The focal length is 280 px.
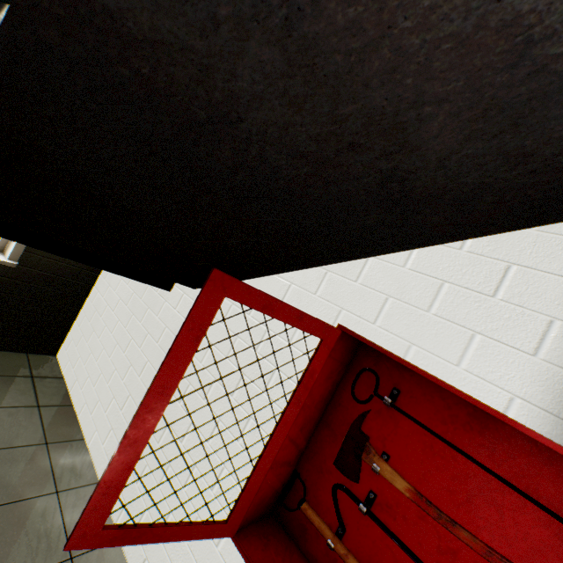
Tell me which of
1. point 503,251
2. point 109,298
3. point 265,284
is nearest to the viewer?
point 503,251

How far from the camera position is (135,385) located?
2.45 m

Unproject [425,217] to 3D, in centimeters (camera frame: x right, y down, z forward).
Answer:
(61, -27, 119)

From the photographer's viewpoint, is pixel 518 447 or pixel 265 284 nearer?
pixel 518 447

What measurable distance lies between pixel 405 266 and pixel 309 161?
833 mm

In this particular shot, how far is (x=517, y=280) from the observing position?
1.18 metres

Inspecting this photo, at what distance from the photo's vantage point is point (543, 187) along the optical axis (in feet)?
3.19

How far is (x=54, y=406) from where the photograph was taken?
9.23 ft

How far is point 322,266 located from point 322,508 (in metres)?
1.24

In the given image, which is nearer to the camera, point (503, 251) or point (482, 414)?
point (482, 414)

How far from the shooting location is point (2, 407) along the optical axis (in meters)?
2.51

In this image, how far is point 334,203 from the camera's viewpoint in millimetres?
1133

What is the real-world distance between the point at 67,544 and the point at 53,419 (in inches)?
93.8

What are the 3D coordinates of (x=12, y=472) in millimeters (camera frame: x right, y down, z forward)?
(-1967, 1401, 2061)

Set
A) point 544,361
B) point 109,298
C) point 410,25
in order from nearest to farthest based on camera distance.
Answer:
point 410,25, point 544,361, point 109,298

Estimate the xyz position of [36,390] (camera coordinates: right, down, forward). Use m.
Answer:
(-2.52, 1.12, 2.90)

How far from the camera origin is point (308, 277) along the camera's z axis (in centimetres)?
178

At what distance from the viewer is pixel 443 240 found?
136 centimetres

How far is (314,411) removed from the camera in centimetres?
137

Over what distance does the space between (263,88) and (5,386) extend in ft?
12.0

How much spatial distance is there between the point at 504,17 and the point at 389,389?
128 cm

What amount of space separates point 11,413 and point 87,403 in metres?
0.56

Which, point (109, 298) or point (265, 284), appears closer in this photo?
point (265, 284)
